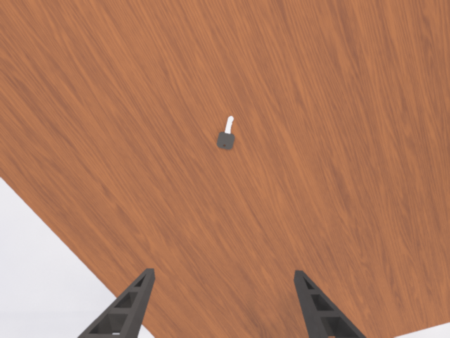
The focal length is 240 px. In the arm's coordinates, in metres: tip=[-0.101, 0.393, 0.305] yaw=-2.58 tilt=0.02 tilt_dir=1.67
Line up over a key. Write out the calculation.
Key: at (226, 136)
Spot straight below the gripper: (227, 132)
Gap right in the image ≈ -0.001 m
Gap up in the image ≈ -0.008 m
Image right, in the arm's axes = (cos(yaw), sin(yaw)) = (cos(-2.58), sin(-2.58)) = (-0.846, -0.533)
Image up, in the arm's axes = (-sin(yaw), cos(yaw)) = (0.533, -0.846)
Move = gap right × image right + gap up × image up = -0.001 × (-0.846, -0.533) + (-0.008) × (0.533, -0.846) = (-0.003, 0.007) m
New position = tip + move = (-0.101, 0.393) + (-0.003, 0.007) = (-0.104, 0.400) m
Distance to move = √((-0.003)² + 0.007²) = 0.008 m
Lined up before moving (within 0.02 m)? 0.008 < 0.02, so yes
